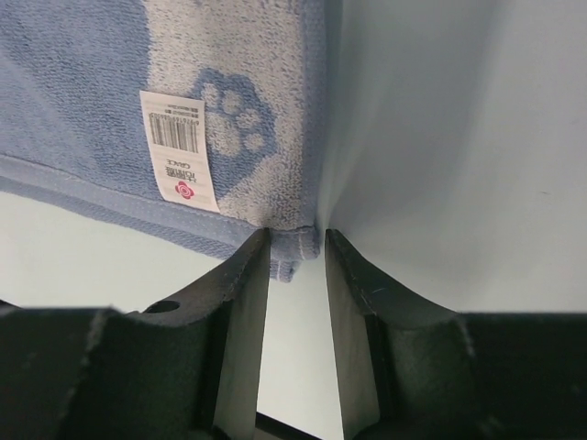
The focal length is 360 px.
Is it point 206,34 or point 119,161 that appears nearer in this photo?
point 206,34

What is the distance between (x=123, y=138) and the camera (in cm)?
15.5

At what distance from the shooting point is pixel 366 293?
0.08m

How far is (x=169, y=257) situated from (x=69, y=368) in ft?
0.59

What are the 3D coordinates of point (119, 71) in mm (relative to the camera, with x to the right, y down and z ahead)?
(-70, -60, 135)

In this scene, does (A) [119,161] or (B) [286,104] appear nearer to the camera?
(B) [286,104]

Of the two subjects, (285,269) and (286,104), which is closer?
(286,104)

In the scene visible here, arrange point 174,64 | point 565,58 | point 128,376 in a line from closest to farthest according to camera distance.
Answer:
point 128,376 < point 565,58 < point 174,64

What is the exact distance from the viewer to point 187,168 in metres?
0.15

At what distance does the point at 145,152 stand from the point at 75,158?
5.2 cm

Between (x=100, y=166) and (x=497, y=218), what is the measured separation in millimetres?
183

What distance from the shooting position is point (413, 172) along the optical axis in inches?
5.14

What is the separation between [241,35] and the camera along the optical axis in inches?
4.36

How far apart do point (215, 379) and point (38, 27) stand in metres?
0.17

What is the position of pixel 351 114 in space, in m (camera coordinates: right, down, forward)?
(0.021, -0.040, 0.129)

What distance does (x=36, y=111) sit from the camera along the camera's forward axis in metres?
0.17

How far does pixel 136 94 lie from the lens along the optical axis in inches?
5.45

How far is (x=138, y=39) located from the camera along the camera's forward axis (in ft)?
0.41

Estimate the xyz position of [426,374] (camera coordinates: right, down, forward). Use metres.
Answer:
(0.015, 0.018, 0.039)

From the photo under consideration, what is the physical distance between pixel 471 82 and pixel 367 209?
0.06 m

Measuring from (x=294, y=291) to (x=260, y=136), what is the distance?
0.287 feet

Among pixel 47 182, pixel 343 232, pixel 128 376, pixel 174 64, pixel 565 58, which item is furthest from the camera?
pixel 47 182

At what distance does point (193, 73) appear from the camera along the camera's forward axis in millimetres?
124
